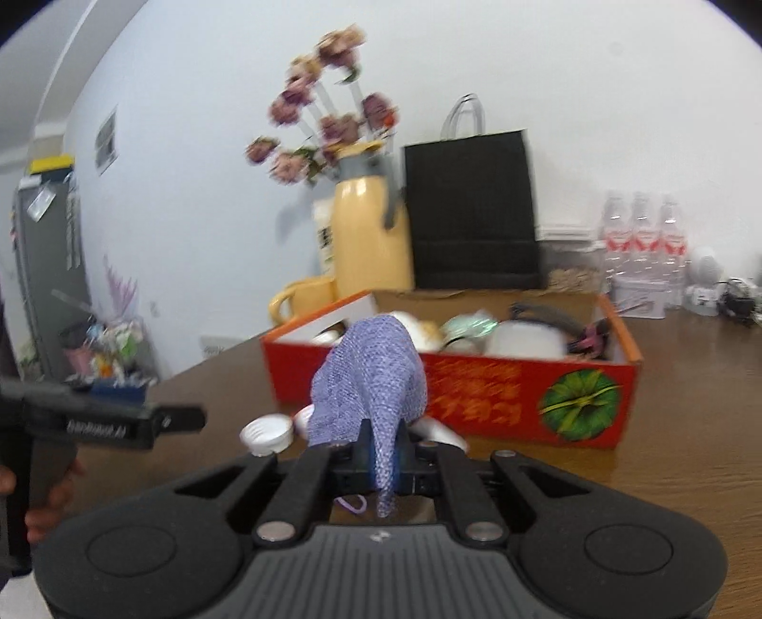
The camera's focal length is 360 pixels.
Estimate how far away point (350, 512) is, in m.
0.200
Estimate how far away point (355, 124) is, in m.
0.564
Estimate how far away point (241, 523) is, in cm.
6.4
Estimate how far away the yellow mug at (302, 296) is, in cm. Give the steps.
Real size ≈ 12.9 cm
Edge pixels: (268, 310), (335, 284)
Size in the image = √((335 - 268)² + (310 - 284)²) = 72 px
Distance = focal length · real size / size in the image = 360 · 12.9 / 72 = 64.5 cm
